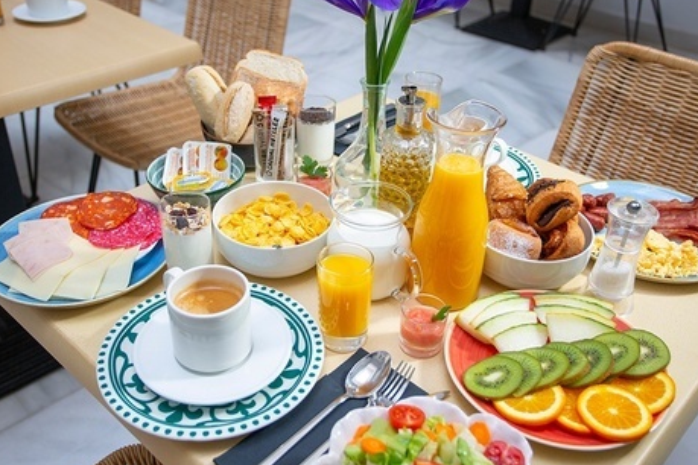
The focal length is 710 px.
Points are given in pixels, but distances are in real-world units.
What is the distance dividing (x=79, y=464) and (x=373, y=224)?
3.75 feet

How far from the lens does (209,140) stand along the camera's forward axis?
142 cm

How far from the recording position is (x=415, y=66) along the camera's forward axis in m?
4.03

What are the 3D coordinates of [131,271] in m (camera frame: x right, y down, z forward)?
(-0.34, 0.06, 1.12)

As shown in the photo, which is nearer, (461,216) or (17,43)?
(461,216)

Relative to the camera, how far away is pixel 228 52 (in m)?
2.23

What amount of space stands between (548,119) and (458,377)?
2793mm

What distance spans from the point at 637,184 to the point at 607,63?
400 millimetres

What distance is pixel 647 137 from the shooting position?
63.8 inches

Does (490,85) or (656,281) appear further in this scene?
(490,85)

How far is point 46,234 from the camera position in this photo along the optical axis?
1.16 meters

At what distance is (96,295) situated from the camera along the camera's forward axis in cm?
107

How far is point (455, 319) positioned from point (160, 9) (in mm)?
4285

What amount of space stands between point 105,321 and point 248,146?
0.46 metres

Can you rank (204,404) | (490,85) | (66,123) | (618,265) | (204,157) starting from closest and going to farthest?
(204,404), (618,265), (204,157), (66,123), (490,85)

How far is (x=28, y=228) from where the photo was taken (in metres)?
1.18

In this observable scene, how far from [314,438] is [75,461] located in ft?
3.80

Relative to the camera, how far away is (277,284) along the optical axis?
1135 millimetres

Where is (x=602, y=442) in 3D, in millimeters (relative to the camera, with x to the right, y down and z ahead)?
(306, 253, 861)

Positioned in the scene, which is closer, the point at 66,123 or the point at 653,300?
the point at 653,300

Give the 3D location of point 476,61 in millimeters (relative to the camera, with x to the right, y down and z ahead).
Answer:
(744, -997, 4130)

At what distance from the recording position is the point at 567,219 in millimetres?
1110

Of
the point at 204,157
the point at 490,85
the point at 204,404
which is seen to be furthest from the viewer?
the point at 490,85
